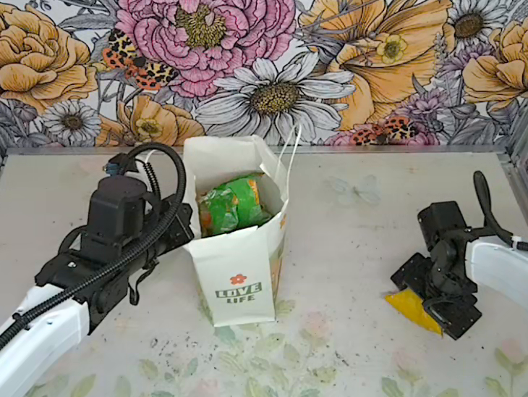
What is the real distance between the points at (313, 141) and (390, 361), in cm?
54.5
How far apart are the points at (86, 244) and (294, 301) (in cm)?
47.8
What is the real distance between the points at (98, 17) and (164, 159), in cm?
49.7
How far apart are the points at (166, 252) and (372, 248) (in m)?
0.499
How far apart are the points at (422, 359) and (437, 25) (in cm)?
61.5
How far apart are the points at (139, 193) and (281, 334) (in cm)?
44.9
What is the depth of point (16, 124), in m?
1.229
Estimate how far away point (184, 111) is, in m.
1.199
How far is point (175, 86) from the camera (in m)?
1.147
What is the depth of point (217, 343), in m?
0.946
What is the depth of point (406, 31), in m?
1.049
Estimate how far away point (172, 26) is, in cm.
104.2
